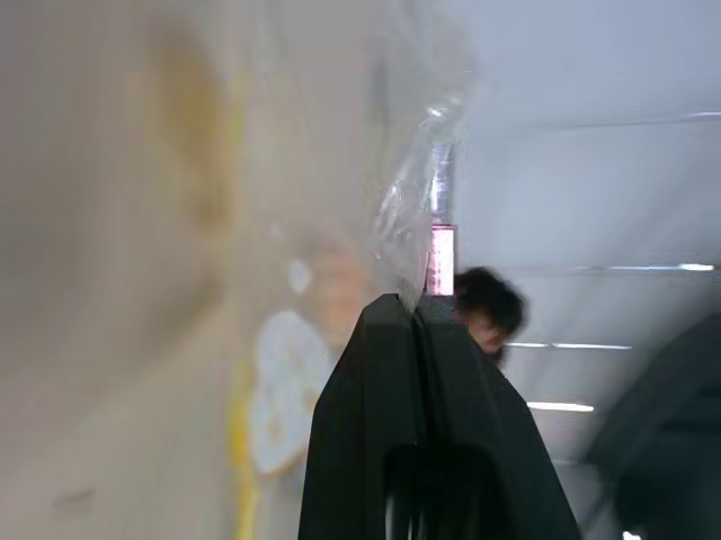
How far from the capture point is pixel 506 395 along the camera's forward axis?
63mm

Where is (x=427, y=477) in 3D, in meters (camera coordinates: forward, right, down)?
(0.060, 0.009, 0.028)

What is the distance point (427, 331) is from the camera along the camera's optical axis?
0.075 meters

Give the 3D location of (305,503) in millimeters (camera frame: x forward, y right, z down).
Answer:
(56, -7, 30)

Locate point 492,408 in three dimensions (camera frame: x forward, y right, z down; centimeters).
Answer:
(6.1, 1.8, 1.9)

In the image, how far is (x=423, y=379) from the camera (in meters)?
0.070

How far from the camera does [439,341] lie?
7.2 cm

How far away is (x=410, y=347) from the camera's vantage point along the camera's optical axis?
0.074m

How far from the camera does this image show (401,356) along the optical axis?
70 mm

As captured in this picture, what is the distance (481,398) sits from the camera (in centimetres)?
6.2

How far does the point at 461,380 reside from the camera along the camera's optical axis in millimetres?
64

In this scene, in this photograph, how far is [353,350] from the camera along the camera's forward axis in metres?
0.074
